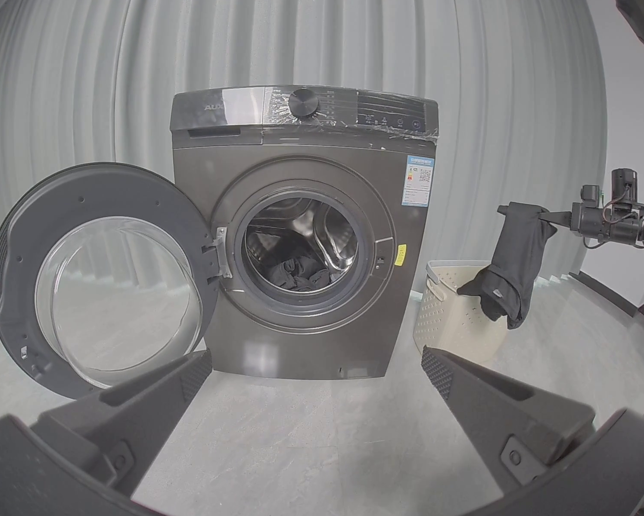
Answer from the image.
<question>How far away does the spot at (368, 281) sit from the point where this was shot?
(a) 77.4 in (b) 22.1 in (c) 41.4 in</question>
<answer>b</answer>
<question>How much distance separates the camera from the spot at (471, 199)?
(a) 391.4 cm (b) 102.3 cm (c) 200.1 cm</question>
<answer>b</answer>
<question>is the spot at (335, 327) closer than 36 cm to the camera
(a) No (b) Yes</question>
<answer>a</answer>
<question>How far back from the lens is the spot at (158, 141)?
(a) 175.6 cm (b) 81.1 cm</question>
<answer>b</answer>
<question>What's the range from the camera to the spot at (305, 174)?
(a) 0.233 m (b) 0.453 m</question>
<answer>b</answer>
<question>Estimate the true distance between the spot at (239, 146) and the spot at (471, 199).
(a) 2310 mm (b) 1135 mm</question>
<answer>b</answer>
